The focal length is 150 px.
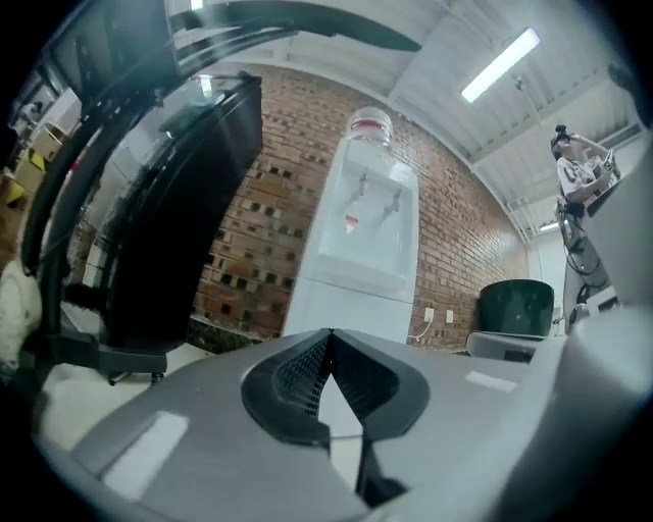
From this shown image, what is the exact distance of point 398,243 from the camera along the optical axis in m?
0.407

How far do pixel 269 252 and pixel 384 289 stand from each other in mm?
510

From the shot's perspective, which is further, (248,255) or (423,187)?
(423,187)

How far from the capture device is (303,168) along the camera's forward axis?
2.532 feet

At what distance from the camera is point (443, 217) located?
106.7 centimetres

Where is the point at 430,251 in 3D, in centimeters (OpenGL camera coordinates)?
(69.9, 5.3, -94.7)

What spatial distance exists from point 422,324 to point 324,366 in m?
0.995

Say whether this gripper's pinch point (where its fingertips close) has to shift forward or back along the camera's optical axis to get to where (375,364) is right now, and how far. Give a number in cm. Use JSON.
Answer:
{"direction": "back", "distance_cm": 4.3}

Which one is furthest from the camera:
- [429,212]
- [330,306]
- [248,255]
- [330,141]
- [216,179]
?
[429,212]

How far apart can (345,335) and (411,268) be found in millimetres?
345

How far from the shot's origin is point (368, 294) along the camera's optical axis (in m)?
0.326

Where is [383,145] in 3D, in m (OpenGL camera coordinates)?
(0.211, 0.439, -0.496)

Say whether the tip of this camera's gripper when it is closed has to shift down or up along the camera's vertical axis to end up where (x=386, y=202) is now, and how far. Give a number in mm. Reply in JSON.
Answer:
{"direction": "up", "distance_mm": 222}

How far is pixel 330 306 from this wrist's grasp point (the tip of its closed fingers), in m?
0.195

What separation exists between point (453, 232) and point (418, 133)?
3.856ft

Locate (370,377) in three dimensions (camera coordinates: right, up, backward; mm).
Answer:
(23, -64, -69)

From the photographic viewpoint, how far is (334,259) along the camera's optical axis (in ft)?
1.013

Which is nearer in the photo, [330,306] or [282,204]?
[330,306]

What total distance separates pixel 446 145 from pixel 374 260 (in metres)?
2.321

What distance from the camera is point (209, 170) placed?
1.260 ft

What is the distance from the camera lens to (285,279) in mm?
655

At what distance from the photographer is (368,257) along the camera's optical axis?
1.234ft

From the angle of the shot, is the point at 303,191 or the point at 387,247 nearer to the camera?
the point at 387,247

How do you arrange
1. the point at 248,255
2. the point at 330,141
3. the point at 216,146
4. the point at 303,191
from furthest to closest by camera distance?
the point at 330,141 → the point at 303,191 → the point at 248,255 → the point at 216,146

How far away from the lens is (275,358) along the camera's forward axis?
6.8cm

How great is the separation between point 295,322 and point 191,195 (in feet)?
1.524

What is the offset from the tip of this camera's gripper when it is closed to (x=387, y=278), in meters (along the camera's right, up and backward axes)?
(0.125, 0.008, -0.225)
